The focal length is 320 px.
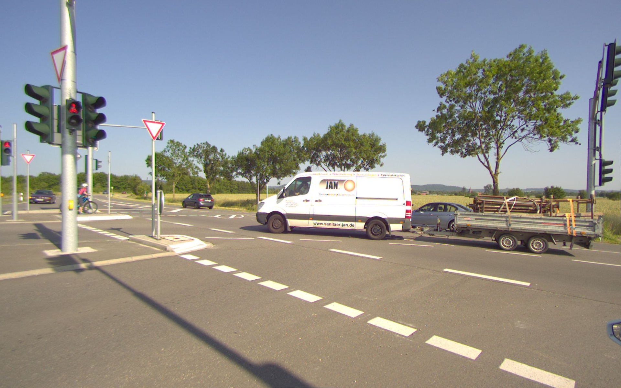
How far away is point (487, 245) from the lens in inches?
394

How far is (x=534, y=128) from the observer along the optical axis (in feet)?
75.8

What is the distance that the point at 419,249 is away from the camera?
29.0 ft

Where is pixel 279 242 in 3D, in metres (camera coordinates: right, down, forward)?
(-0.94, 1.28, 9.07)

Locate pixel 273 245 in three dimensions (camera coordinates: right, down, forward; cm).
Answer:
(-107, 129, 868)

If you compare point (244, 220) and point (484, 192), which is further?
point (244, 220)

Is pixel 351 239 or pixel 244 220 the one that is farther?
pixel 244 220

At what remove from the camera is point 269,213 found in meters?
11.9

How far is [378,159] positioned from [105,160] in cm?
2633

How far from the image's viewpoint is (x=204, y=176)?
53.6m

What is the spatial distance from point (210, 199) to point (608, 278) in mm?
29452

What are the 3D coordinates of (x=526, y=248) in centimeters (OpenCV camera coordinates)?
(657, 154, 981)

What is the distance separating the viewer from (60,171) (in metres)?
6.87

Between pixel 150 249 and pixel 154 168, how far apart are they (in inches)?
2801

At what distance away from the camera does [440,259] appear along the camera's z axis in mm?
7538

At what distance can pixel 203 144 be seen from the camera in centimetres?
5180

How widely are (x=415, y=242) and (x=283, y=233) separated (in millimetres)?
4484

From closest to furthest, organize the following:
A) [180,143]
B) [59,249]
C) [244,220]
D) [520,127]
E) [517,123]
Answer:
[59,249] < [244,220] < [517,123] < [520,127] < [180,143]

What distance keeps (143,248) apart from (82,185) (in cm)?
1407

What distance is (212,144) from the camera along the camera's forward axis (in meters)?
50.9

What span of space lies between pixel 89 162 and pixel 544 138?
100 feet

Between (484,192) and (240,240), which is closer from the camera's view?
(240,240)

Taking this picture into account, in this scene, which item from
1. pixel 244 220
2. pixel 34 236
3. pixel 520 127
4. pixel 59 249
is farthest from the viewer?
pixel 520 127
